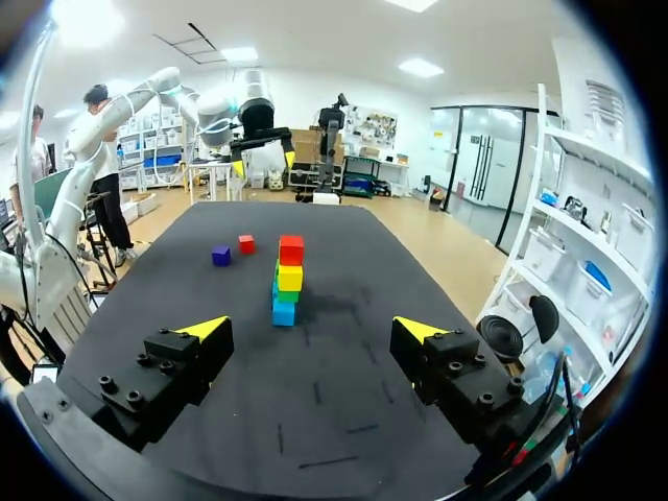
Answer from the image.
Prompt: From where this photo was taken, how far away is point (397, 213)?
1: 1.92 metres 2: 3.43 metres 3: 1.08 metres
Response: 2

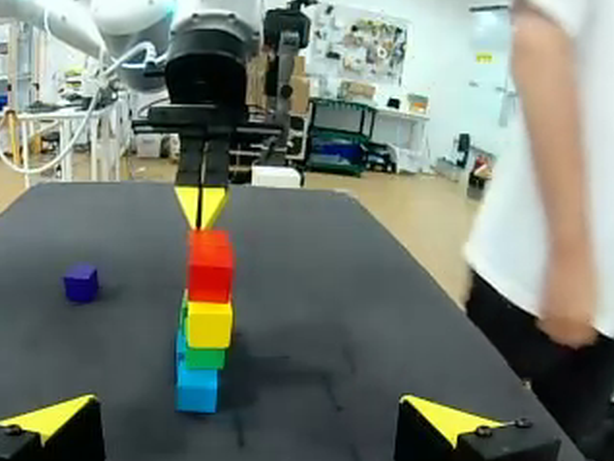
Prompt: From where this photo was taken, how far away is point (24, 128)?
1: 1.89 metres 2: 3.87 metres
Response: 1

